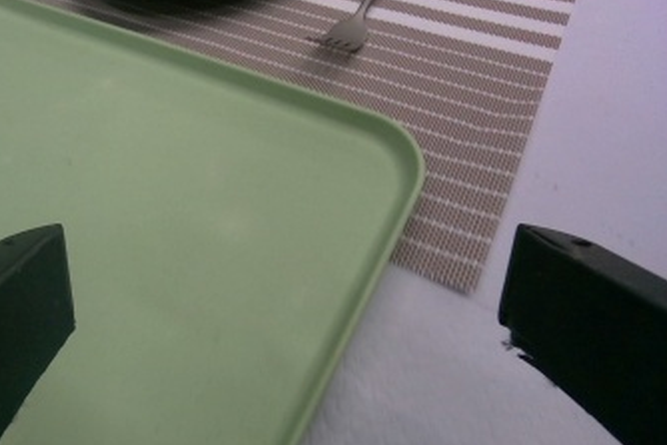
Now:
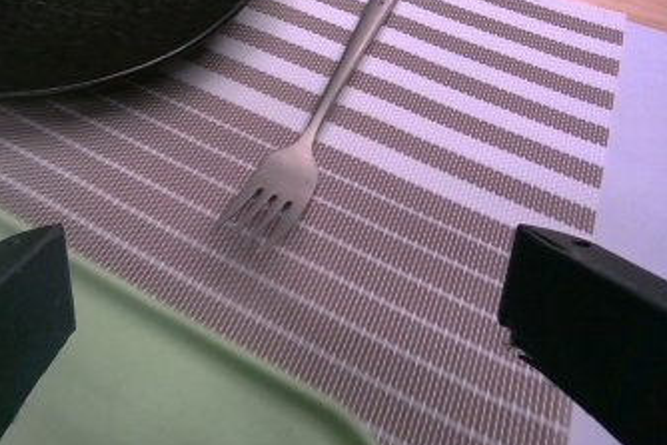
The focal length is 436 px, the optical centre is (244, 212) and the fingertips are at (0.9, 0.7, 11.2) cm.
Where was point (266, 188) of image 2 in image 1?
[334, 38]
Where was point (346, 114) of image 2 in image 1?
[385, 1]
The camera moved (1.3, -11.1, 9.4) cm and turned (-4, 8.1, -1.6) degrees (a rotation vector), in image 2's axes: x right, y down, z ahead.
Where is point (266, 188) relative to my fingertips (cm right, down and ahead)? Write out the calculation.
Same point in image 1: (334, 38)
Lens distortion: small
Corrected for the turn = (334, 38) rotated by (4, -8.1, 1.6) degrees = (278, 7)
Parallax in y = 7 - 188 = -181 px
Pixels from centre = 7 - 212 = -205 px
Depth = (focal length · move down - pixels from centre · move ahead) / parallax = (436 · (-11.1) - (-205) · 9.4) / (-181) = (-4839.6 - (-1927)) / (-181) = -2912.6 / (-181) = 16.1 cm
Right of the camera = (x - centre x) · depth / focal length = (266 - 244) · 16.1 / 436 = 0.8 cm
Down from the camera = (y - centre y) · depth / focal length = (188 - 212) · 16.1 / 436 = -0.9 cm
Offset = (right, down, depth) - fingertips = (0.8, -0.9, 16.1) - (0.9, 0.7, 11.2) = (-0.1, -1.6, 4.9) cm
If I closed now, would that point be between the fingertips? no
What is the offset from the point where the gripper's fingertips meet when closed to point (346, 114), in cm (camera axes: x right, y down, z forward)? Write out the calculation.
Same point in image 1: (385, 1)
Lens distortion: small
Corrected for the turn = (385, 1) rotated by (4, -8.1, 1.6) degrees = (329, -26)
Parallax in y = -26 - 114 = -140 px
Pixels from centre = -26 - 212 = -238 px
Depth = (focal length · move down - pixels from centre · move ahead) / parallax = (436 · (-11.1) - (-238) · 9.4) / (-140) = (-4839.6 - (-2237.2)) / (-140) = -2602.4 / (-140) = 18.6 cm
Right of the camera = (x - centre x) · depth / focal length = (346 - 244) · 18.6 / 436 = 4.4 cm
Down from the camera = (y - centre y) · depth / focal length = (114 - 212) · 18.6 / 436 = -4.2 cm
Offset = (right, down, depth) - fingertips = (4.4, -4.2, 18.6) - (0.9, 0.7, 11.2) = (3.5, -4.9, 7.4) cm
If I closed now, would that point be between the fingertips? no
